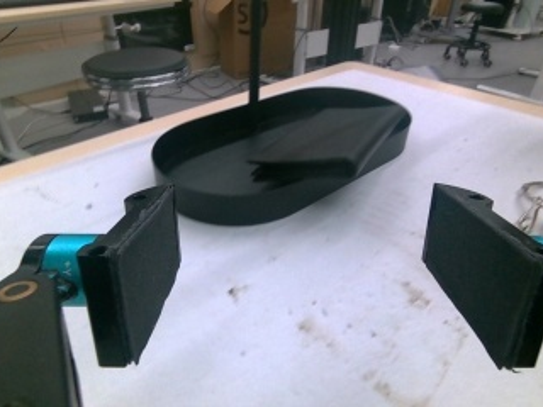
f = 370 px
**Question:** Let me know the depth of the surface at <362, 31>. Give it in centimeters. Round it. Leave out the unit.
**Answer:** 237

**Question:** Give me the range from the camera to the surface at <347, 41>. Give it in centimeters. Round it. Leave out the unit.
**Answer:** 138

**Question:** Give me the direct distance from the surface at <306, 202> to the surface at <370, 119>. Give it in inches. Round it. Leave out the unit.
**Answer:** 5

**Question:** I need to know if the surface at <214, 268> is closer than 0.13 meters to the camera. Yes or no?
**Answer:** no

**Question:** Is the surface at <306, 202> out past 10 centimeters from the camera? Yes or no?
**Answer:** yes

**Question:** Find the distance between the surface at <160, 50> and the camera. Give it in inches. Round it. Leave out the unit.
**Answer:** 47

